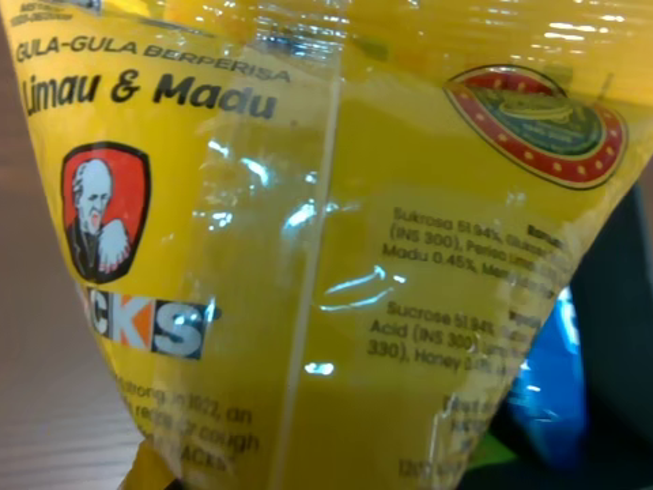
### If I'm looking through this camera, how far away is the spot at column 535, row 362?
22.0 centimetres

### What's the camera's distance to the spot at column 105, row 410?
23.1 centimetres

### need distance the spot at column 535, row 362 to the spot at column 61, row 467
24.9 centimetres

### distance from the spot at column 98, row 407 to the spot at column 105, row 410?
0.4 centimetres

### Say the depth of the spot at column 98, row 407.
23.0 centimetres

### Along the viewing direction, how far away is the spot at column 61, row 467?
22.5 centimetres

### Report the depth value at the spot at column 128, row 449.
23.1 centimetres

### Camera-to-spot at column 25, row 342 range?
22.7 centimetres

